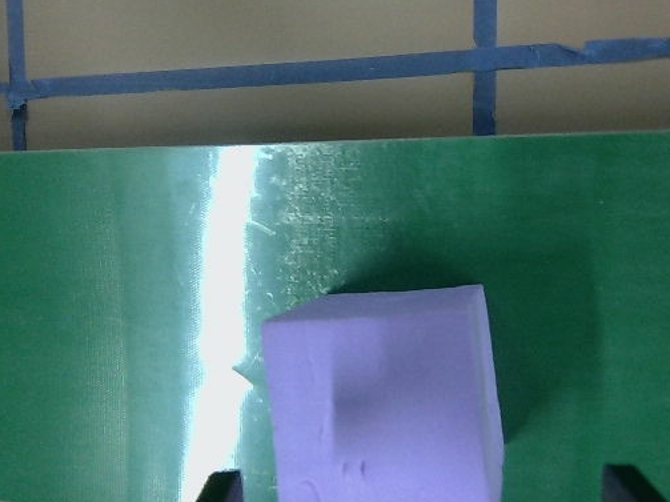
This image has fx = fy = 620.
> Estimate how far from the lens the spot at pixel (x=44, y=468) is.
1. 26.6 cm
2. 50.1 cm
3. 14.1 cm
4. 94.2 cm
1
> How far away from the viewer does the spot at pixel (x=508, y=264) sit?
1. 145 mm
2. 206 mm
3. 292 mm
2
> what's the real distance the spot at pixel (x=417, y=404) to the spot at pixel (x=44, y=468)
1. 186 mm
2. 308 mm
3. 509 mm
1
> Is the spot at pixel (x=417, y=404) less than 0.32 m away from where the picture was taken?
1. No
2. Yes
2
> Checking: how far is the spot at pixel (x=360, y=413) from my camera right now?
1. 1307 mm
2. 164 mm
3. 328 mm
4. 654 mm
2
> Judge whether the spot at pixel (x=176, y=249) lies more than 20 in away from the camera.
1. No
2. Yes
1
